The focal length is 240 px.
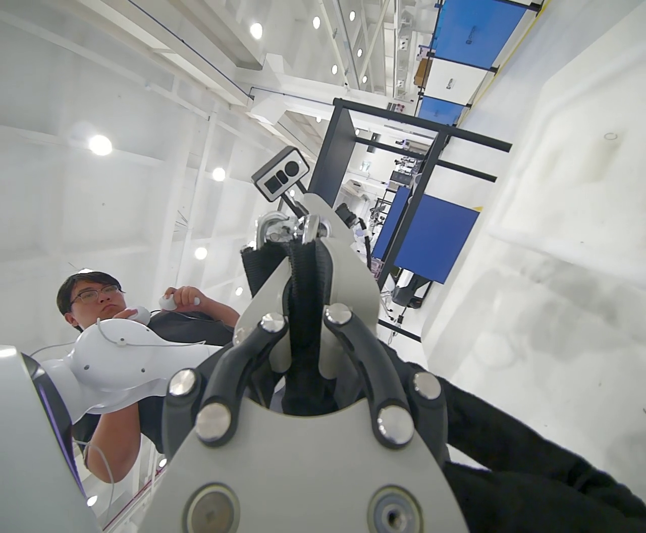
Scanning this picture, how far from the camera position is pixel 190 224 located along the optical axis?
3.886 m

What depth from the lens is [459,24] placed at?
8.309ft

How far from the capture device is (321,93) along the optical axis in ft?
12.324

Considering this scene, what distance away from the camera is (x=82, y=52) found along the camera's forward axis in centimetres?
210.2

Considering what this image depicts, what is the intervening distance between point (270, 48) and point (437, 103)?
288.5cm

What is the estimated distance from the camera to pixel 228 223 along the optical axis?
183.69 inches

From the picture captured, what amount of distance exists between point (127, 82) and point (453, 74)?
415.4 cm

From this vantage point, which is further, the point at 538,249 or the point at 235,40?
the point at 235,40

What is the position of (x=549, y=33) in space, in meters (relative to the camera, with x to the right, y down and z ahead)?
(1.871, -1.820, 1.770)

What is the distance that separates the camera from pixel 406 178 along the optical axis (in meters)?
4.645

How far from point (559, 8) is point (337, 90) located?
2.712 m

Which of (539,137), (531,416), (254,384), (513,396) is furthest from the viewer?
(539,137)

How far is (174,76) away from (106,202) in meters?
1.873

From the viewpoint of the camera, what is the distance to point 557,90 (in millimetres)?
371

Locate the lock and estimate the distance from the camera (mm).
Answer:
(283,229), 128 mm

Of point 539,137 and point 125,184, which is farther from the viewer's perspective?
point 125,184

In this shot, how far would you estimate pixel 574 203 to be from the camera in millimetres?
223

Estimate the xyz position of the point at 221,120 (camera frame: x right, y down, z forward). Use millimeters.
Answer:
(-1668, -2150, 3852)
